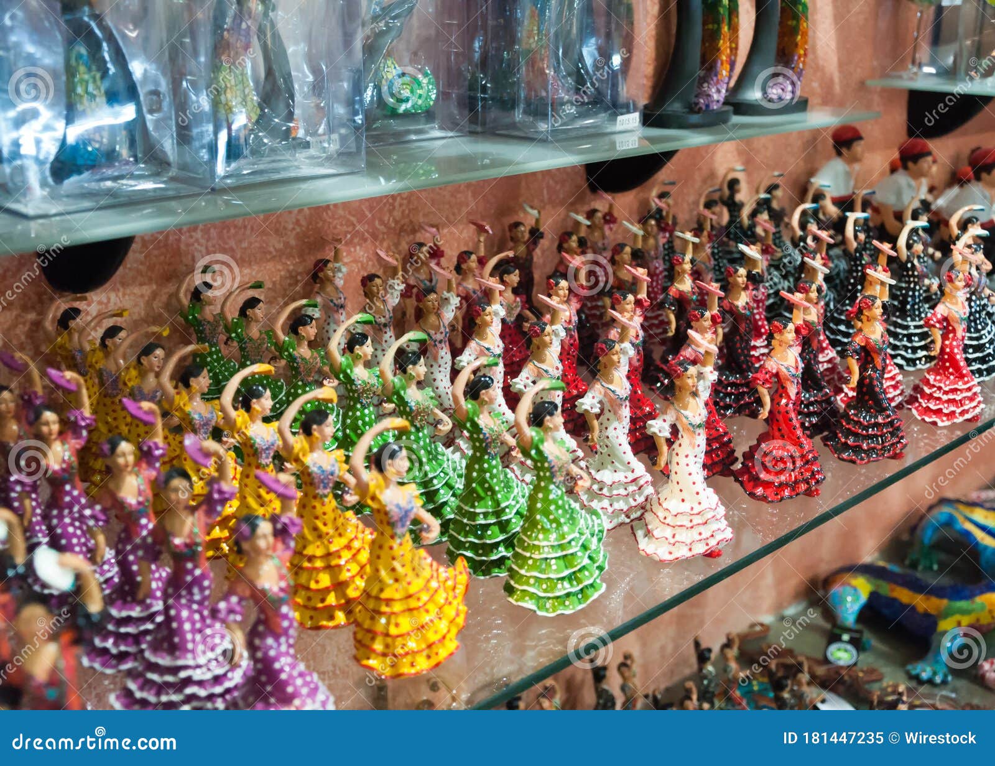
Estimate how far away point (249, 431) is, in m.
0.542
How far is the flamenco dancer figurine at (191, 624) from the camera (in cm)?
48.7
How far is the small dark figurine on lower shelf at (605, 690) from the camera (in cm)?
75.9
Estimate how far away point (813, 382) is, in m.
0.719
